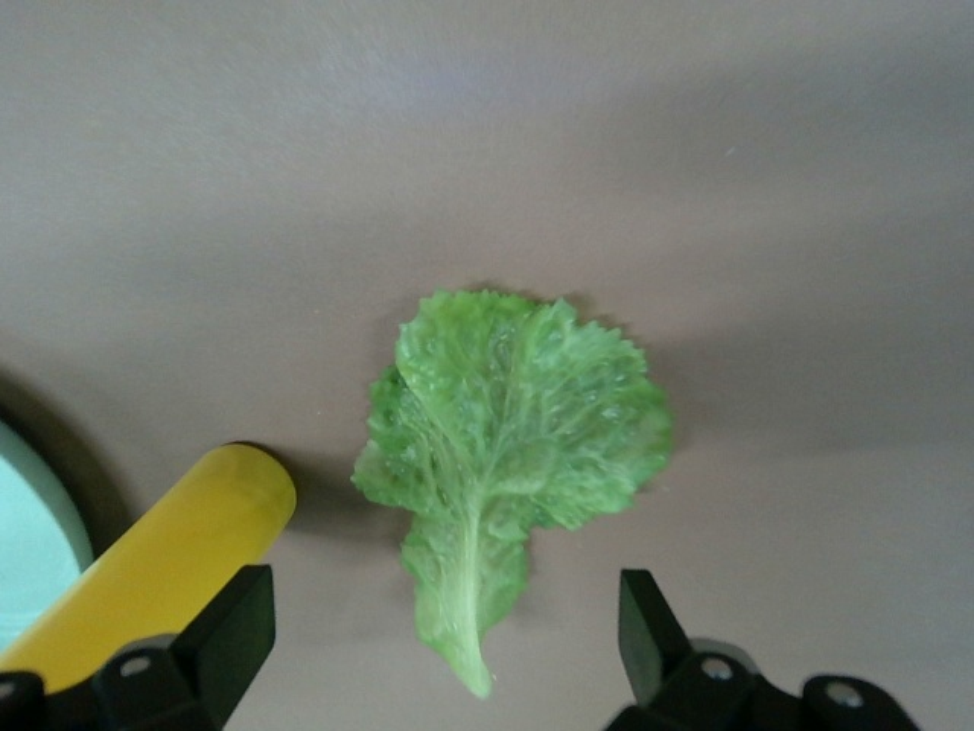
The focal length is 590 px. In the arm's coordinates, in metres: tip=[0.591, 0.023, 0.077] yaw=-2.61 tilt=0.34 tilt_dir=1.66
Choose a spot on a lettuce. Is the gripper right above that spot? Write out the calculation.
Lettuce: pixel (519, 418)
Spot straight below the gripper: (485, 457)
Error right in the image ~ 0.012 m
Error up in the image ~ 0.015 m
Image right, in the arm's axes = (cos(yaw), sin(yaw)) = (cos(-2.61), sin(-2.61)) = (-0.862, -0.507)
Image up, in the arm's axes = (-sin(yaw), cos(yaw)) = (0.507, -0.862)
Move = error right * image right + error up * image up = 0.012 * (-0.862, -0.507) + 0.015 * (0.507, -0.862) = (-0.003, -0.019) m
Goal = tip + move = (0.591, 0.023) + (-0.003, -0.019) = (0.588, 0.004) m
Length of the move = sqrt((-0.003)**2 + (-0.019)**2) = 0.019 m
Lined up (within 0.02 m)? 0.019 < 0.02, so yes
